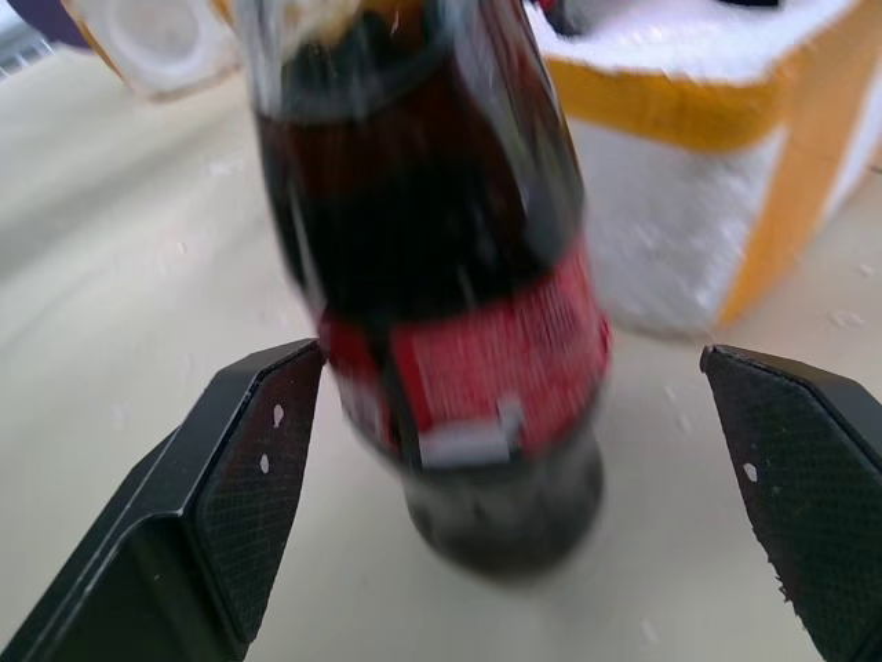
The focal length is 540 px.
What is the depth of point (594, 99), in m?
0.129
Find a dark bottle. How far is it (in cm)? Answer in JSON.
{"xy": [494, 311], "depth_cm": 8.3}
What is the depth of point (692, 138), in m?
0.122
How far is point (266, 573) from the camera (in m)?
0.073
